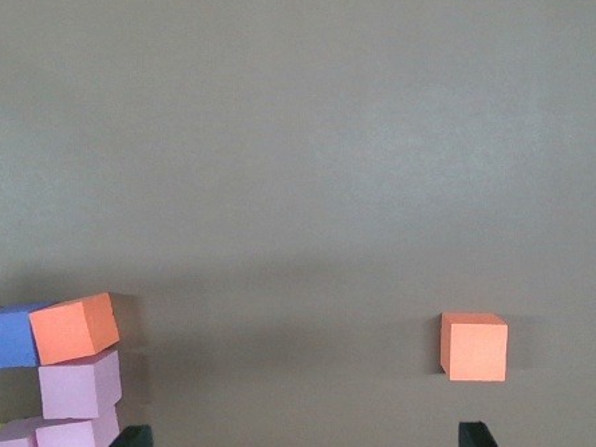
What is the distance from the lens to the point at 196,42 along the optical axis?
606 mm

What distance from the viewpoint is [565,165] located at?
565mm

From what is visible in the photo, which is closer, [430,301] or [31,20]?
[430,301]

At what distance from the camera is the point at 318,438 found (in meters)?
0.609

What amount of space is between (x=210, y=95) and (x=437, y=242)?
309 mm

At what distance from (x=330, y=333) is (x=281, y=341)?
2.27 inches

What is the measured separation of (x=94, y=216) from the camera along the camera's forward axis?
62.7cm

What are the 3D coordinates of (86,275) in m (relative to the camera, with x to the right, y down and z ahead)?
(-0.248, 0.062, 0.631)

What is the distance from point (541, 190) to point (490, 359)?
0.657ft

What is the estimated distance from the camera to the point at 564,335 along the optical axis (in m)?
0.572

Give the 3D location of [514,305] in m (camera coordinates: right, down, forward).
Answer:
(0.251, 0.095, 0.577)

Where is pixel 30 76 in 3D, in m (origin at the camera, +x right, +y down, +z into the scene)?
(-0.307, -0.169, 0.629)

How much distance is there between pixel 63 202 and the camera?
2.068 ft

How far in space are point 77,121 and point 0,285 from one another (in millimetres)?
218

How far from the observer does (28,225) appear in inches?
25.03

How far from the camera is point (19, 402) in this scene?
0.646 meters

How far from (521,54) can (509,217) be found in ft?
0.601

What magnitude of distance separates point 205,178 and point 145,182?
7.1 centimetres

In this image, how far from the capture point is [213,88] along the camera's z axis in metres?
0.606
